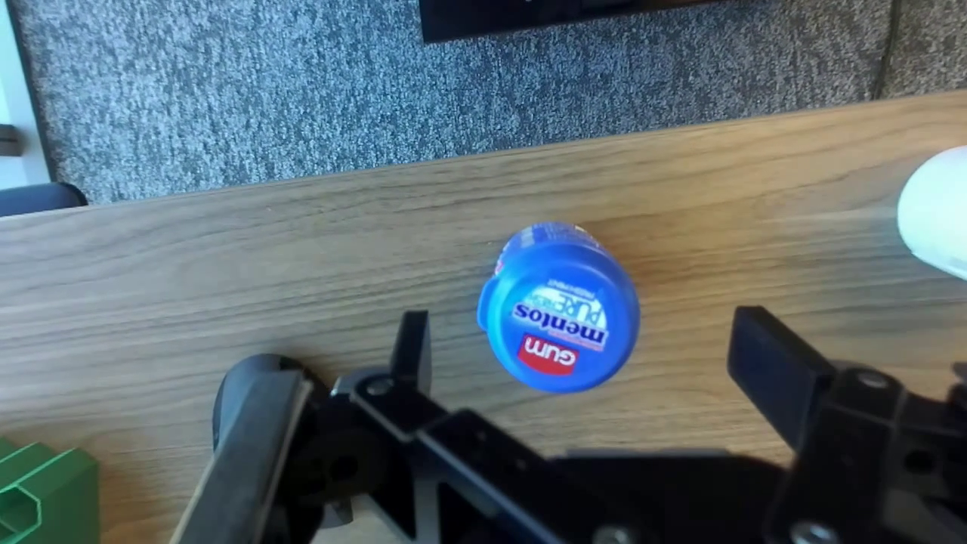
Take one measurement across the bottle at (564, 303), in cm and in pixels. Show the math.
Actual size ≈ 5.4 cm
Edge pixels: (503, 365), (612, 256)
Size in pixels = √((612 - 503)² + (365 - 256)²) = 154 px
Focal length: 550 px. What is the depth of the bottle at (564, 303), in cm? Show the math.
Distance = focal length × actual size / size in pixels = 550 × 5.4 / 154 = 19.3 cm
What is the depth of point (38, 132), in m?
1.077
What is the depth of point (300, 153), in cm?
104.5
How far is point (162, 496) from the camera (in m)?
0.339
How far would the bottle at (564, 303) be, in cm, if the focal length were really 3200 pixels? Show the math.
Distance = focal length × actual size / size in pixels = 3200 × 5.4 / 154 = 112.2 cm
